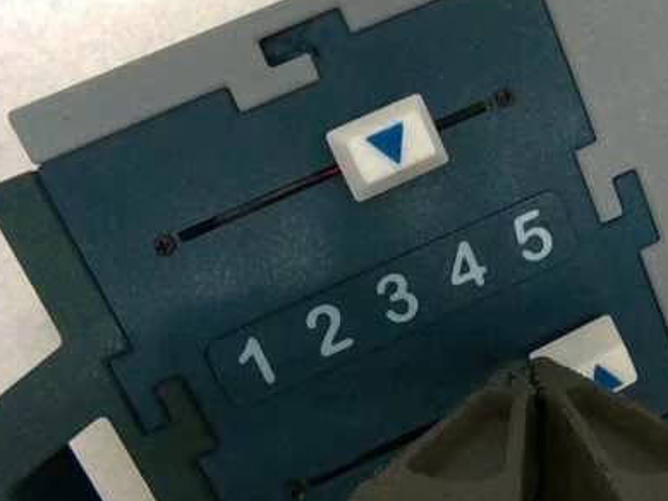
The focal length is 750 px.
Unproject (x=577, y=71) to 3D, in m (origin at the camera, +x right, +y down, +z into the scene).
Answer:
(0.048, -0.036, 0.142)

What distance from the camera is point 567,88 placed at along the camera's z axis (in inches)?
5.61

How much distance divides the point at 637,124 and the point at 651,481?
3.43 inches

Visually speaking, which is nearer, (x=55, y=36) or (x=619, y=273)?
(x=619, y=273)

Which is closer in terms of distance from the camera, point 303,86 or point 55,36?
point 303,86

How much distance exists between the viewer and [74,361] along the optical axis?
0.151 meters

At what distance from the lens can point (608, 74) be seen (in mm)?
142

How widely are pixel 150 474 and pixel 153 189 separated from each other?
0.182ft

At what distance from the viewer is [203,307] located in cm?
14.9

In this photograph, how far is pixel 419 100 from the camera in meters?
0.136

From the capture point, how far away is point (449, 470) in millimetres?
88

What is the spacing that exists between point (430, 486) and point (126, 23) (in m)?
0.182

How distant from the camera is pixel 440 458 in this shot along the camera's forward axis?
0.301ft

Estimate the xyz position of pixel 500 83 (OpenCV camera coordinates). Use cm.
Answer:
(3.3, -3.3, 14.2)

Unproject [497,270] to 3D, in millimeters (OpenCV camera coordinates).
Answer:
(33, 4, 147)

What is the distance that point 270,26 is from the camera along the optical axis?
0.142 meters

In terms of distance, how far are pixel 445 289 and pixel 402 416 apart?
28 mm

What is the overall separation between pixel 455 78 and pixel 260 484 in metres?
0.090

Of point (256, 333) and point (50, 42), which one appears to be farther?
point (50, 42)

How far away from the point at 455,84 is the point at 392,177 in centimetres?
2.5

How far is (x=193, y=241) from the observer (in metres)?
0.147
